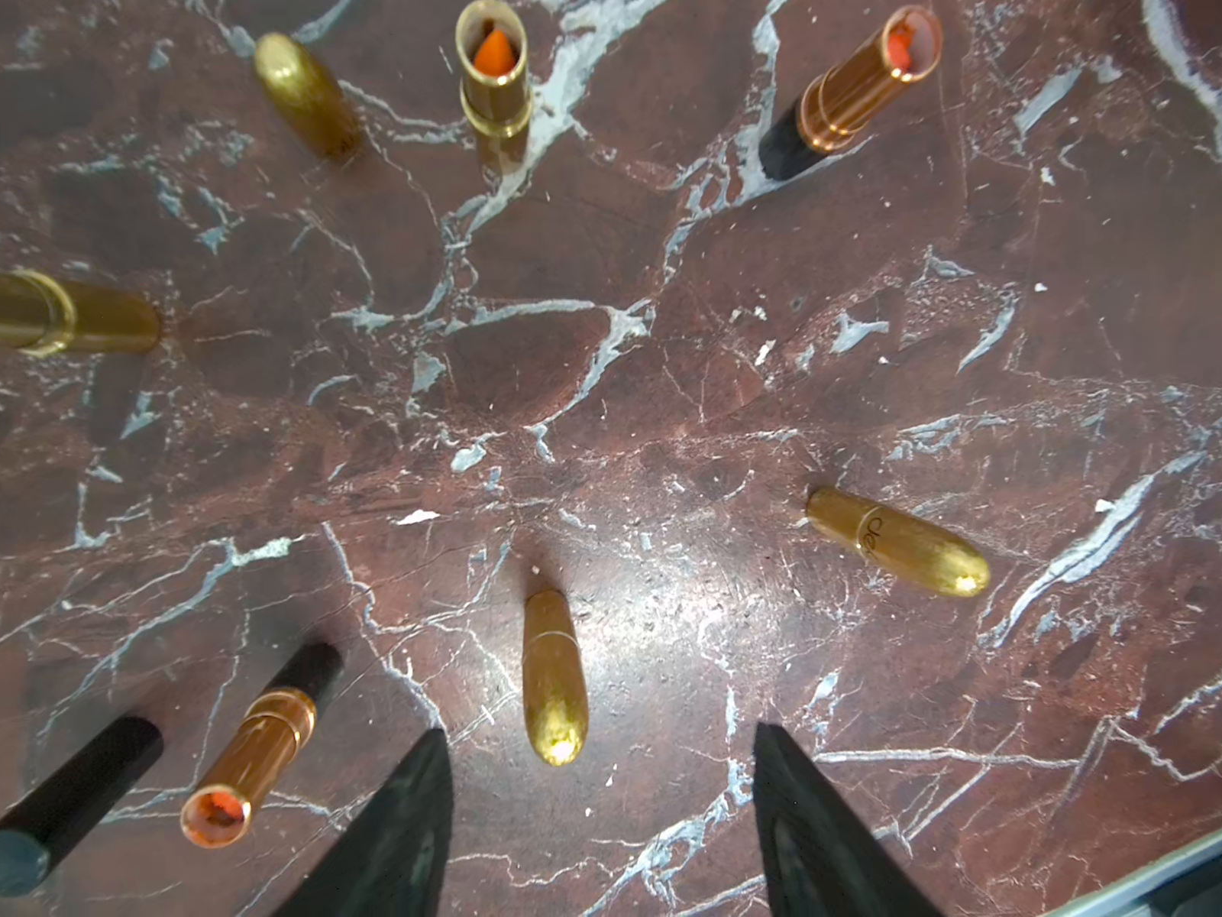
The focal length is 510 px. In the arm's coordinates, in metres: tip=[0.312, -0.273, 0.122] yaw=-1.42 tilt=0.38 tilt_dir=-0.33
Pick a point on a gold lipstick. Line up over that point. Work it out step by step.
Gold lipstick: at (554, 673)
Spot straight below the gripper: (554, 556)
Offset right in the picture ≈ -0.004 m
Offset up in the picture ≈ -0.016 m
Picture right, in the arm's axes = (cos(yaw), sin(yaw)) = (cos(-1.42), sin(-1.42)) = (0.150, -0.989)
Picture up, in the arm's axes = (-sin(yaw), cos(yaw)) = (0.989, 0.150)
Move = offset right × picture right + offset up × picture up = -0.004 × (0.150, -0.989) + (-0.016) × (0.989, 0.150) = (-0.016, 0.002) m
New position = tip + move = (0.312, -0.273) + (-0.016, 0.002) = (0.296, -0.271) m
Length of the move = √((-0.016)² + 0.002²) = 0.016 m
Lined up to begin with (within 0.02 m)? 0.016 < 0.02, so yes
